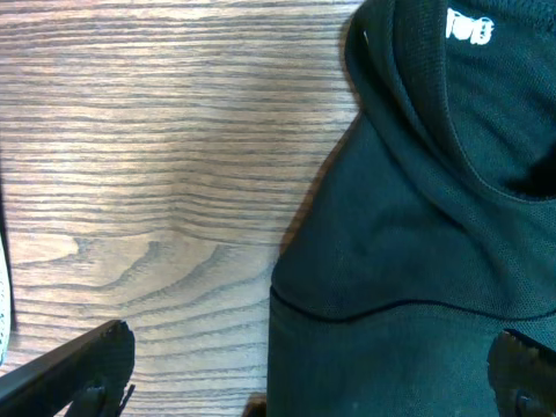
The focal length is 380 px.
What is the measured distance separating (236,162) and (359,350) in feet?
0.321

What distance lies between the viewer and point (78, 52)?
15.5 cm

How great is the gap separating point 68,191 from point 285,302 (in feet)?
0.349

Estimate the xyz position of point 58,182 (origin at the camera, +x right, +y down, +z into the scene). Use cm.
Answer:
(-9.5, -1.1, 17.2)

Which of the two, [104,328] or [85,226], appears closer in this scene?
[104,328]

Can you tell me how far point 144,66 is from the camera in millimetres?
152

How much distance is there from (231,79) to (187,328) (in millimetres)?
114

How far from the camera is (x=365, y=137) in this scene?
5.52 inches

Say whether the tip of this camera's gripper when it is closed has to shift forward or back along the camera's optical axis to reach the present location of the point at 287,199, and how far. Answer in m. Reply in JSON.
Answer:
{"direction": "forward", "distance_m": 0.060}

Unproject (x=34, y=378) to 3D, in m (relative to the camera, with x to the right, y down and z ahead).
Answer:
(-0.041, 0.029, 0.067)

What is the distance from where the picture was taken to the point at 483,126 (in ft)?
0.434

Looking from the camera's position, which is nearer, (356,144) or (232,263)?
(356,144)

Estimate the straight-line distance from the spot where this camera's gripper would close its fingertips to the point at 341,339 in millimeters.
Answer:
76

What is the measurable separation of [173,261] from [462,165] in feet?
0.413

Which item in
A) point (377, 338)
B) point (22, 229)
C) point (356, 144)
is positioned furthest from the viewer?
point (22, 229)

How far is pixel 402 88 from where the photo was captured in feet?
0.401

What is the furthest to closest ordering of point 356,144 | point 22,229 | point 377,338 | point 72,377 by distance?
point 22,229 → point 377,338 → point 356,144 → point 72,377

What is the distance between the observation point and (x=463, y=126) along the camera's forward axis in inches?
5.26

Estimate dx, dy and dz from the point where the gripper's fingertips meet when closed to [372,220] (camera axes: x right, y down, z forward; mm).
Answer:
(30, -29, 54)

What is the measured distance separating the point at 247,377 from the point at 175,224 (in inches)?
3.18

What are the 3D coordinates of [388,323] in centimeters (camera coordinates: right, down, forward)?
(4.8, 5.0, 16.0)

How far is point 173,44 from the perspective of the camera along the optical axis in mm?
147

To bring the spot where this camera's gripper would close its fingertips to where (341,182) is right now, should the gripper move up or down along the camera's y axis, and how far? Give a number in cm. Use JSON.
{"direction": "up", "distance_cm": 4.4}

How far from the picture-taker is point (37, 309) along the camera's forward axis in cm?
19.3

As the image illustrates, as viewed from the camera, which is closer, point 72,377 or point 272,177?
point 72,377

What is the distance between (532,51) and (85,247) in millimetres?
198

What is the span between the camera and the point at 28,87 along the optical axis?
163 millimetres
